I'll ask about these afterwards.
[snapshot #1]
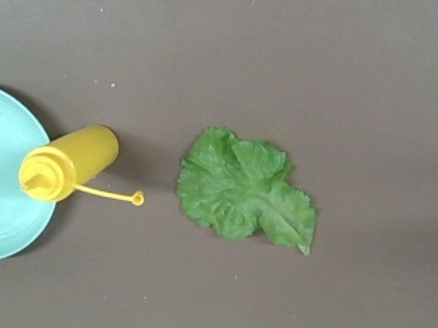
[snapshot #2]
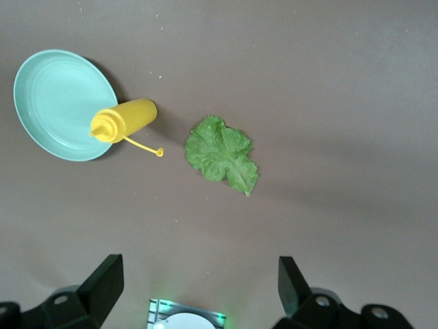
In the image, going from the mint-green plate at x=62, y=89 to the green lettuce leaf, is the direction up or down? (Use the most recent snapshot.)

down

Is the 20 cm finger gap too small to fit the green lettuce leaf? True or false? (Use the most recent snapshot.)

false

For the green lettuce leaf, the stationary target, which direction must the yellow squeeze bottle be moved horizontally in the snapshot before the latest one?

right

